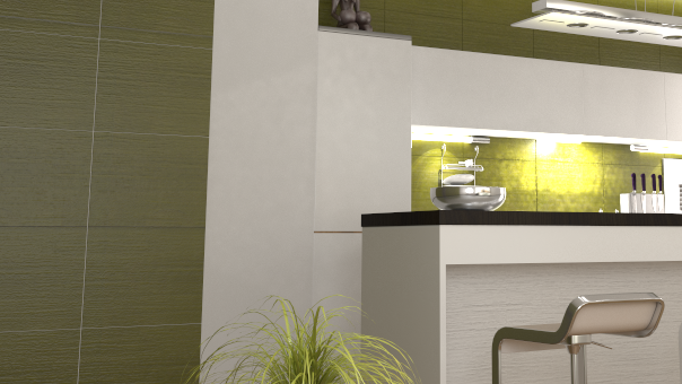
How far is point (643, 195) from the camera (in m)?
6.296
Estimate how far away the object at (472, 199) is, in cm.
411.7
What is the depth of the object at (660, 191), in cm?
637.3
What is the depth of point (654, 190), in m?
6.341
